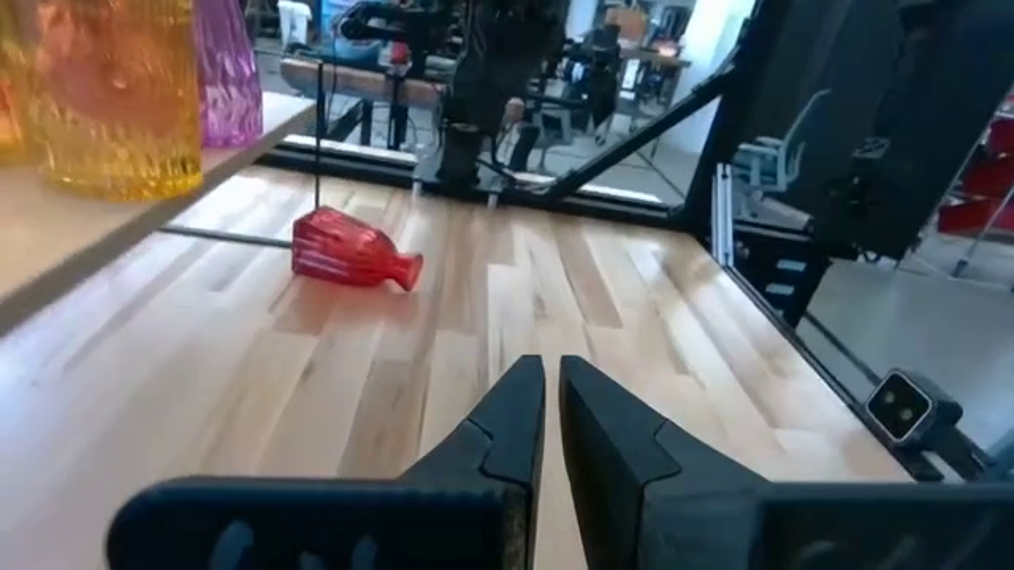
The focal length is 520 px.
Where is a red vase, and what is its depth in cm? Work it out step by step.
Location: (346, 254)
Edges: (293, 236), (421, 264)
Size in the image = sqrt((421 - 293)^2 + (264 - 236)^2) = 131 px
Real size: about 11.6 cm
Distance = focal length * real size / size in the image = 520 * 11.6 / 131 = 46.0 cm
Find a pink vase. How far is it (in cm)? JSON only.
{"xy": [227, 62], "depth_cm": 28.8}
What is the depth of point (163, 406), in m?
0.308
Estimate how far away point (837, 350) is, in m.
2.538
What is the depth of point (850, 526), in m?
0.036
